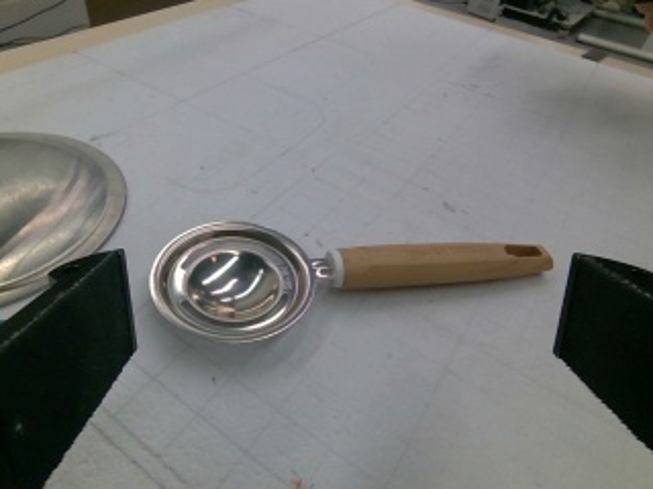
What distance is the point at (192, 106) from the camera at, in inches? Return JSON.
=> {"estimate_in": 13.0}
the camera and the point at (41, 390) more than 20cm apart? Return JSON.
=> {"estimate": false}
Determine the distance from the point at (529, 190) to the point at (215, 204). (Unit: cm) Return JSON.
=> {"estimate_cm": 21.1}
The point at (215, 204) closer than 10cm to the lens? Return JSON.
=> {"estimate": false}
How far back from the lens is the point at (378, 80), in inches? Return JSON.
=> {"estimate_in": 16.1}
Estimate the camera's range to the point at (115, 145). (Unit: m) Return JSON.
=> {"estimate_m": 0.281}
